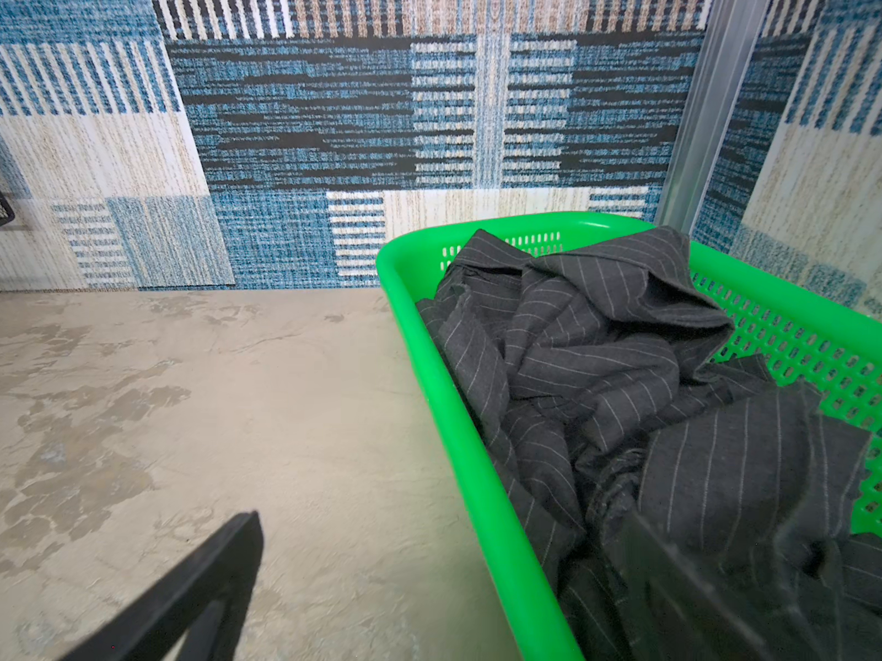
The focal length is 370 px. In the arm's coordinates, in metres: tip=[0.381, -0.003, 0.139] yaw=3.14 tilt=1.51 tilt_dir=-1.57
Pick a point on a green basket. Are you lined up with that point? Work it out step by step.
Green basket: at (395, 287)
Where the gripper would land if lowered straight down: below the image
Error right in the image ~ -0.028 m
Error up in the image ~ 0.179 m
Image right, in the arm's axes = (cos(yaw), sin(yaw)) = (cos(3.14), sin(3.14)) = (-1.000, 0.002)
Image up, in the arm's axes = (-sin(yaw), cos(yaw)) = (-0.002, -1.000)
Move = error right * image right + error up * image up = -0.028 * (-1.000, 0.002) + 0.179 * (-0.002, -1.000) = (0.028, -0.179) m
New position = tip + move = (0.381, -0.003) + (0.028, -0.179) = (0.409, -0.182) m
Length of the move = sqrt(0.028**2 + (-0.179)**2) = 0.181 m
Lined up (within 0.02 m)? 0.181 >= 0.02, so no
